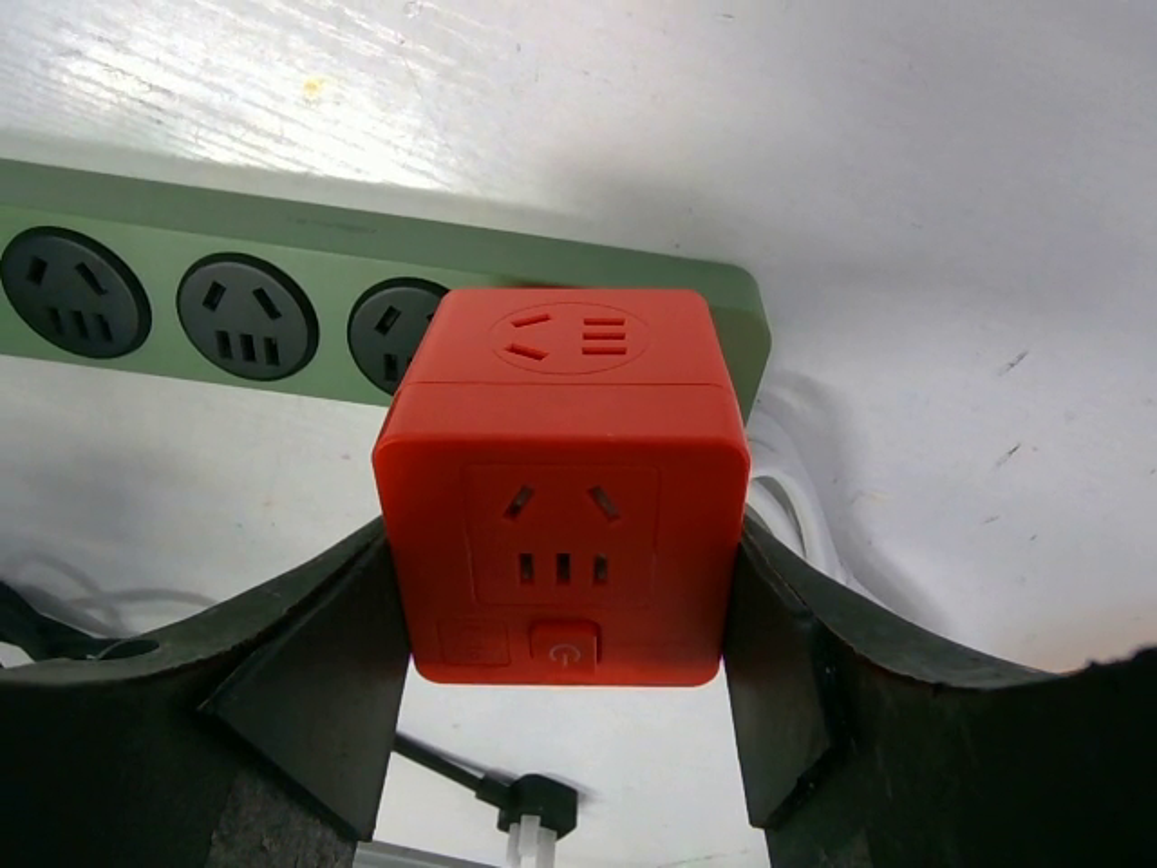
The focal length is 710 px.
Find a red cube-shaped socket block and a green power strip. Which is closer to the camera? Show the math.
Red cube-shaped socket block: at (561, 452), depth: about 10.6 cm
Green power strip: at (163, 226), depth: about 17.4 cm
Compare the depths: 10.6 < 17.4
Closer: red cube-shaped socket block
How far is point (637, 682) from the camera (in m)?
0.136
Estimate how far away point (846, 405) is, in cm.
22.7
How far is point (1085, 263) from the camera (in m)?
0.196
